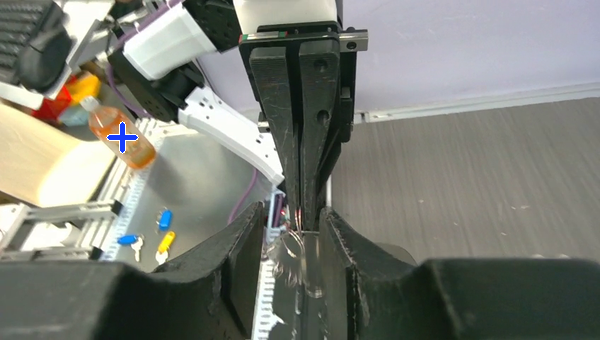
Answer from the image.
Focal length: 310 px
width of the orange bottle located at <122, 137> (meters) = 0.075
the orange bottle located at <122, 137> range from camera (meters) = 0.701
